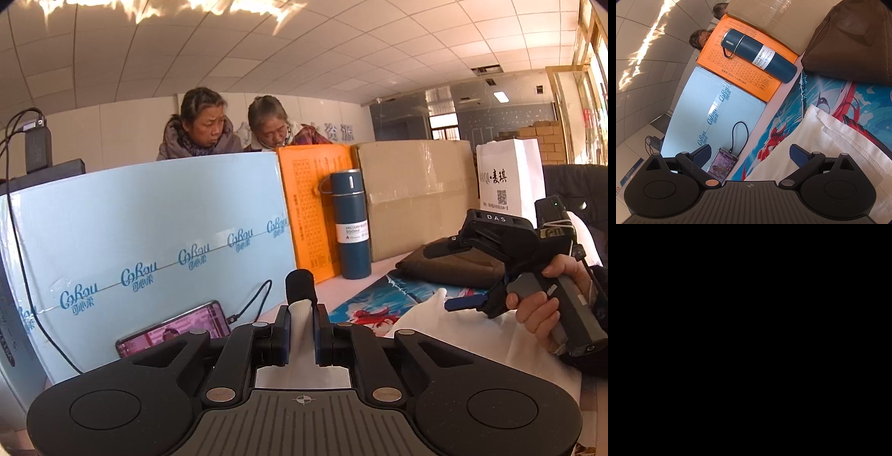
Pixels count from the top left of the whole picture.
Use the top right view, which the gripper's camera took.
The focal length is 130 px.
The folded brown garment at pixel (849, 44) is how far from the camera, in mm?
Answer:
roughly 113 mm
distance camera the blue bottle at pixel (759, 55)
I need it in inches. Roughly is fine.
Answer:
roughly 12 in
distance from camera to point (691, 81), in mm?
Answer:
roughly 394 mm
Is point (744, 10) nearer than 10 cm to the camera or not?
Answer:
no
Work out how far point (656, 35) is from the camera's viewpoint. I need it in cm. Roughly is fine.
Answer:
roughly 156 cm
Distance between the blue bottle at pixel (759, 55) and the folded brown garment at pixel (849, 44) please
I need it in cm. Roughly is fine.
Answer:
roughly 24 cm
